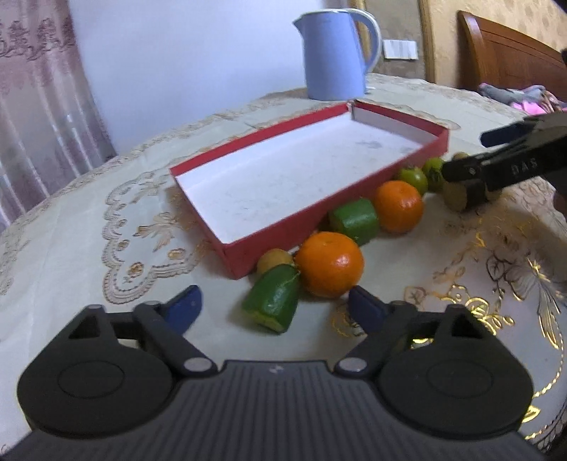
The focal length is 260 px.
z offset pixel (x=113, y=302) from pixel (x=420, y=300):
4.9 centimeters
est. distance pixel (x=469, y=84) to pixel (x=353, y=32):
95.7 centimeters
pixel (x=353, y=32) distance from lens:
47.8 centimeters
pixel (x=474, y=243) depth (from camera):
16.0 centimeters
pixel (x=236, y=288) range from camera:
18.6 centimeters
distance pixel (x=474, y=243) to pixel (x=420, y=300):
7.2 centimeters
